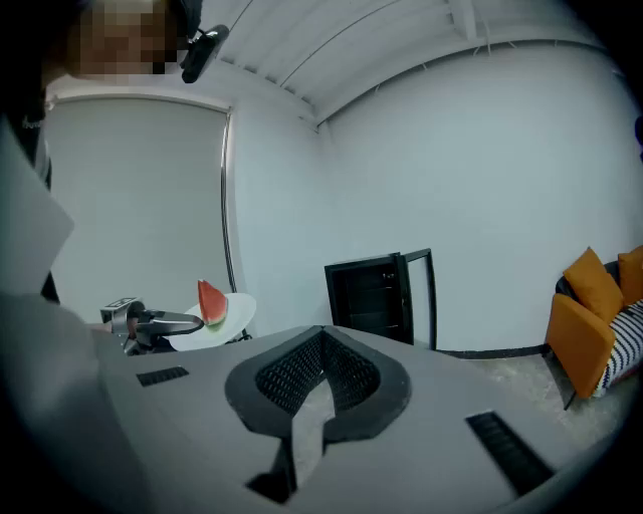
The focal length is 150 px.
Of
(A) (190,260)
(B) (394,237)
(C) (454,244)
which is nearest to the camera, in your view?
(A) (190,260)

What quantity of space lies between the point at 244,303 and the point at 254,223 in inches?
31.05

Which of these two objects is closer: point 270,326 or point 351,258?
point 270,326

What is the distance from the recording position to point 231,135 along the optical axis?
2.901 feet

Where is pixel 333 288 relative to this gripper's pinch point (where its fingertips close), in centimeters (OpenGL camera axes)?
(5.8, -12.8, -65.3)

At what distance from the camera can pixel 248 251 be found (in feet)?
2.843

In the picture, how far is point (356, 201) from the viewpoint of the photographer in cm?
141.8

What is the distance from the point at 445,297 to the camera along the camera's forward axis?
1004mm

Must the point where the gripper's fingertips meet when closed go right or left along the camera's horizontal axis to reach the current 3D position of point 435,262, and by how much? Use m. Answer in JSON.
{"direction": "right", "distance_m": 0.903}

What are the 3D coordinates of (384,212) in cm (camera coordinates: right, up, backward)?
(54.3, 36.4, -126.8)

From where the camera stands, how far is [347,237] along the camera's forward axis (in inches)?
59.67

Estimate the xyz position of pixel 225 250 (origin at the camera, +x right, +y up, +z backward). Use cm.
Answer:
(-64.8, 1.8, -90.8)

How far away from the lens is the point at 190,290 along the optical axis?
2.376 ft

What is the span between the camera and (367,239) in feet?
4.557

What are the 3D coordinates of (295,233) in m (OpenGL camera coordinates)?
(-0.209, 0.153, -1.152)

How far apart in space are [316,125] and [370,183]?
112.2cm

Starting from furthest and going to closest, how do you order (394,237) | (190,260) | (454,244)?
1. (394,237)
2. (454,244)
3. (190,260)

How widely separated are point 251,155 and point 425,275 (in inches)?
56.67

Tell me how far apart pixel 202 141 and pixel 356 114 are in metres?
1.503

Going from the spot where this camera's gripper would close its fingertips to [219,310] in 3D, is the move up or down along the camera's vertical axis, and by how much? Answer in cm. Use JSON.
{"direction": "down", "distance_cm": 4.5}

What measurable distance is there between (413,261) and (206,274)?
1.188 metres

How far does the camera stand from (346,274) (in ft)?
2.795

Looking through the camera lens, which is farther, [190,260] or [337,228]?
[337,228]

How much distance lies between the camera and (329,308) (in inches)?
50.24

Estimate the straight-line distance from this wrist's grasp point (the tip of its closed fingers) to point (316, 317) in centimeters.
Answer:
116.0

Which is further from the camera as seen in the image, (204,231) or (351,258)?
(351,258)

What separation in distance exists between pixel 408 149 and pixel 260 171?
1235 millimetres
